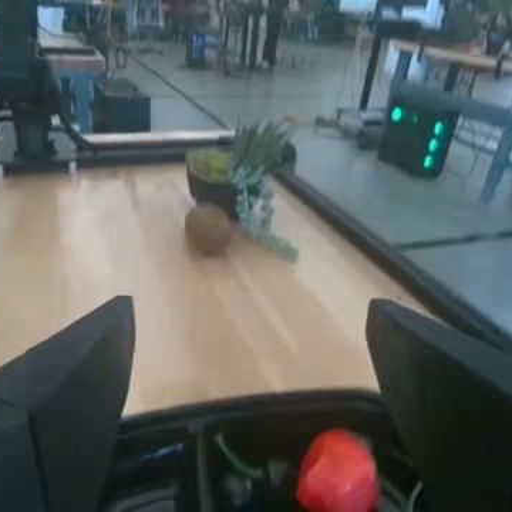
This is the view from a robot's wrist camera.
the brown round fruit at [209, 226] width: 5.5 cm
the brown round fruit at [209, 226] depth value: 50.3 cm
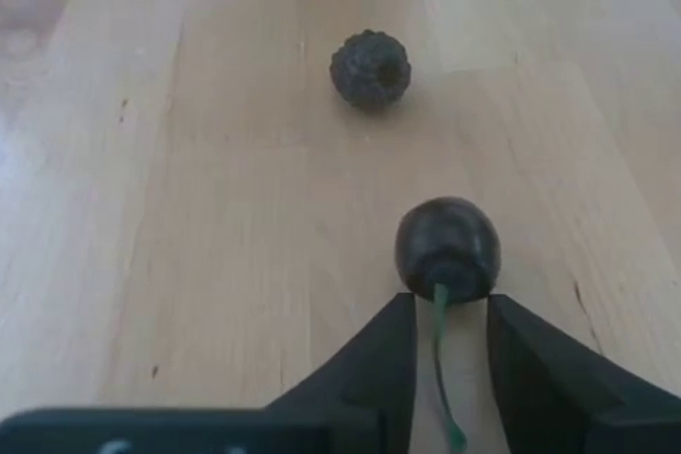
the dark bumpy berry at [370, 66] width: 2.2 cm
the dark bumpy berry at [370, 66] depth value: 13.2 cm
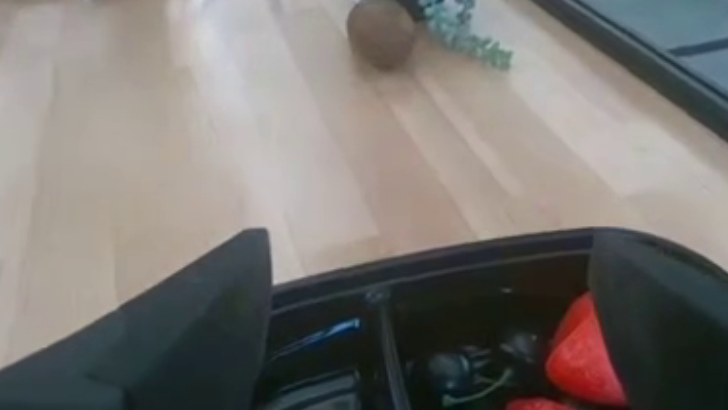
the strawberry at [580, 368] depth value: 24.3 cm
